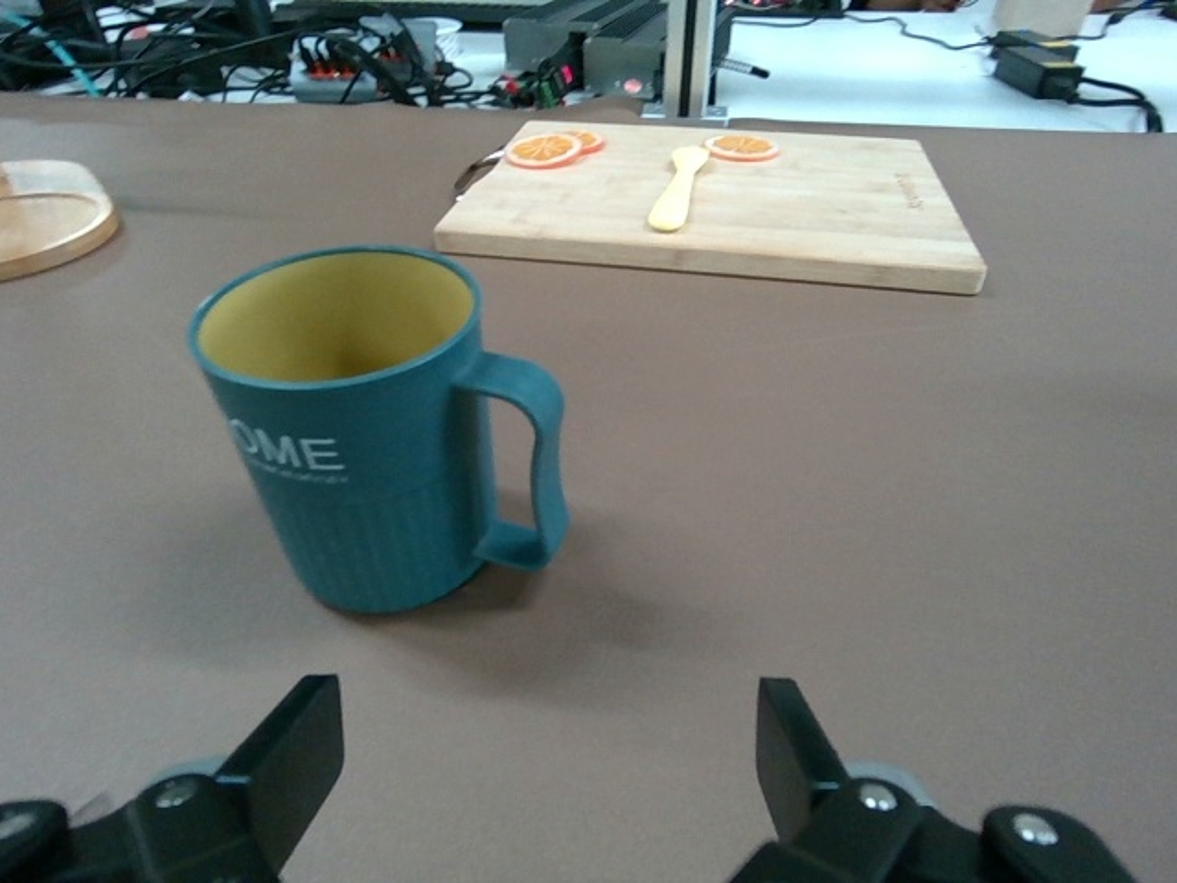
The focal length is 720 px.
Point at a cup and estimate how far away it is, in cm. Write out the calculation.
Location: (344, 363)
Edge pixels: (320, 250), (470, 576)
Size in pixels = sqrt((470 - 320)^2 + (576 - 250)^2) = 359 px
True size: about 12.1 cm
Depth = focal length * true size / size in pixels = 720 * 12.1 / 359 = 24.3 cm
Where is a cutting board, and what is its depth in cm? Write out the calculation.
Location: (843, 210)
Edge pixels: (481, 180), (961, 219)
Size in pixels = sqrt((961 - 481)^2 + (219 - 180)^2) = 482 px
True size: about 32.5 cm
Depth = focal length * true size / size in pixels = 720 * 32.5 / 482 = 48.5 cm
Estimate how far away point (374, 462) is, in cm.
19.9
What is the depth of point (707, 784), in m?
0.197
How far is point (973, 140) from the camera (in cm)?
62.7
